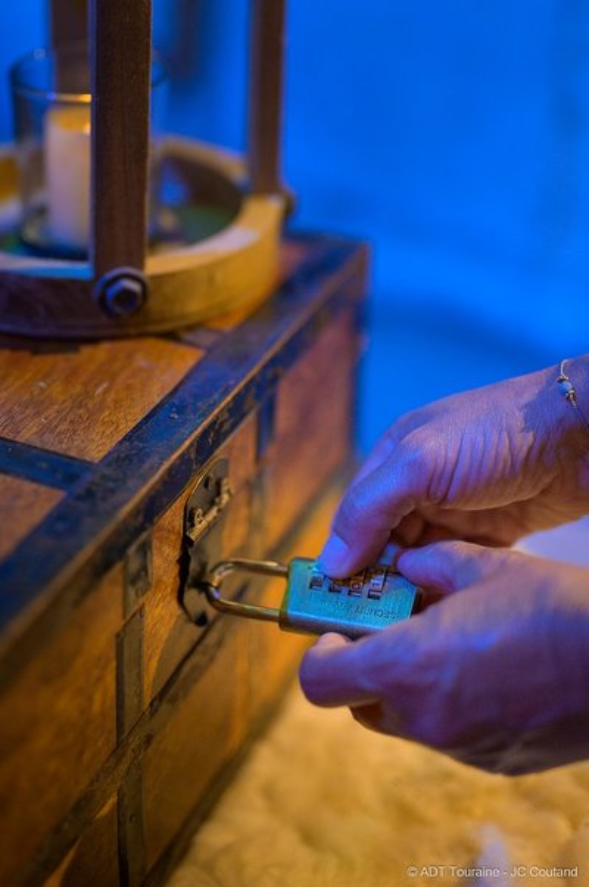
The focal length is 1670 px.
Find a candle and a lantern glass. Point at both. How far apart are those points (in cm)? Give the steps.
Candle: at (68, 176), depth ≈ 79.8 cm
Lantern glass: at (64, 146), depth ≈ 79.3 cm
Offset in the image plane ≈ 1.3 cm
Depth offset = 79.8 - 79.3 = 0.5 cm
Total distance = √(offset in the image plane² + depth offset²) = √(1.3² + 0.5²) = 1.4 cm
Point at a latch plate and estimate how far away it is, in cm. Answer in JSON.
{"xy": [203, 537], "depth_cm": 71.3}
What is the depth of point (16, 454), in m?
0.666
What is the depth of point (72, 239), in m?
0.809
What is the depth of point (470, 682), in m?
0.638
